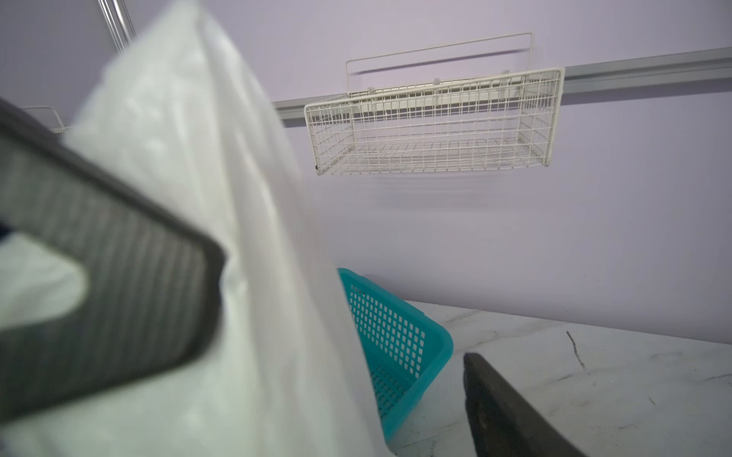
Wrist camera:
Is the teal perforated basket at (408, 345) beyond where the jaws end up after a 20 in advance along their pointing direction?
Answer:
nope
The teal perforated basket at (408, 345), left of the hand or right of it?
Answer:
right
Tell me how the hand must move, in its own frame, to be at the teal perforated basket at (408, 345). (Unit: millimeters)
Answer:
75 mm to the right; 253 mm down; 212 mm forward
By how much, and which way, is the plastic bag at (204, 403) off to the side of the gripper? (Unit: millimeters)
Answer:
28 mm to the left
